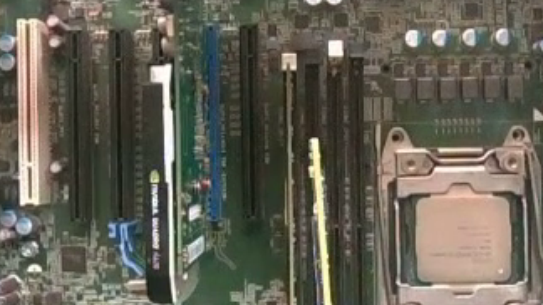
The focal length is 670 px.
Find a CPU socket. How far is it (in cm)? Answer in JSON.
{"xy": [458, 237], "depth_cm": 30.3}
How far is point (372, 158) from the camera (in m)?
0.312
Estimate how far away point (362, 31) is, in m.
0.312
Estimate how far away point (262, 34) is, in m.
0.314
